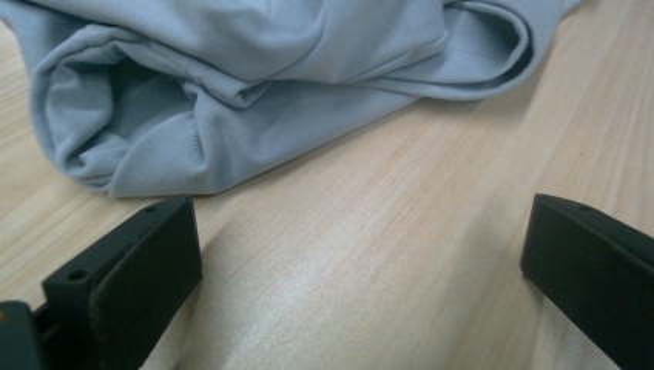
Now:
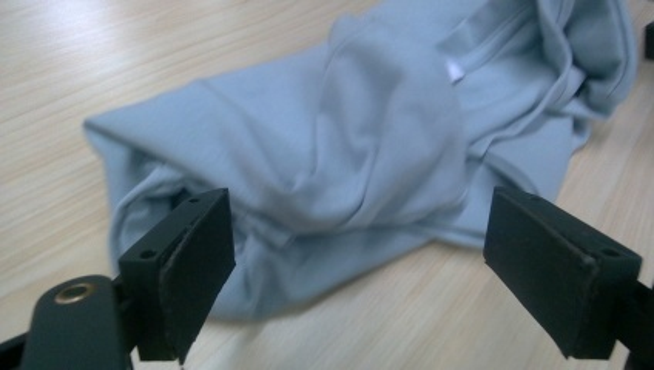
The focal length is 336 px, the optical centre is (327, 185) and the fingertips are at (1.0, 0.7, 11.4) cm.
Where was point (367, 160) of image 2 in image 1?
out of view
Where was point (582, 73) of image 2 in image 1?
out of view
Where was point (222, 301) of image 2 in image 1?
[168, 167]
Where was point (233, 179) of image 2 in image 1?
[166, 18]
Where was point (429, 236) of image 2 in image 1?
[410, 96]
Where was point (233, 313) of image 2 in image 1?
[185, 181]
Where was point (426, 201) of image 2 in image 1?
[401, 39]
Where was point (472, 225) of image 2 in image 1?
[457, 75]
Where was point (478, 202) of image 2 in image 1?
[463, 53]
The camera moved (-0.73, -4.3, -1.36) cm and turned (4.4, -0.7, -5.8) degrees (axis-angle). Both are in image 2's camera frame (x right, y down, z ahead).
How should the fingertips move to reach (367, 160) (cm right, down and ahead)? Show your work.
Same point in image 1: out of view, so can't triangulate
Depth by eye ≈ 10.3 cm
Right of the camera = (x - centre x) · depth / focal length = (367 - 327) · 10.3 / 336 = 1.2 cm
Down from the camera = (y - centre y) · depth / focal length = (160 - 185) · 10.3 / 336 = -0.8 cm
Offset = (right, down, depth) - fingertips = (1.2, -0.8, 10.3) - (1.0, 0.7, 11.4) = (0.2, -1.5, -1.1) cm
Would closing now pinch that exact spot? maybe
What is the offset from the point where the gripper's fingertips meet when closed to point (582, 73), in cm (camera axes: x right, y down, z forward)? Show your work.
Same point in image 1: out of view, so can't triangulate
Depth by eye ≈ 18.3 cm
Right of the camera ≈ 14.1 cm
Down from the camera ≈ -6.2 cm
Offset = (right, down, depth) - fingertips = (14.1, -6.2, 18.3) - (1.0, 0.7, 11.4) = (13.1, -6.9, 6.9) cm
Would closing now pinch that exact spot? no
